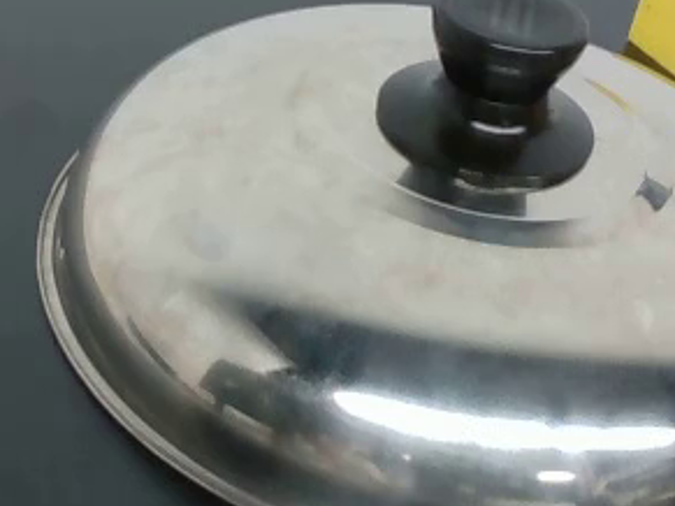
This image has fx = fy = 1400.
the surface at (202, 3) further from lens than the surface at (574, 105)
yes
How far off is the surface at (414, 446) from whoever took this picture (millimetres)?
287 mm
What depth does the camera see the surface at (26, 372) at (millimetres)?
320 mm
the depth at the surface at (497, 219) (millimetres)?
318 mm
From this vantage point, how far off is the surface at (10, 295) (millimetres)?
342 mm
Depth to the surface at (590, 107), please. Give it in millimetres.
360 mm
Taking depth into account, what's the distance between the surface at (414, 446) and the surface at (10, 295) (millimetres)?
115 mm
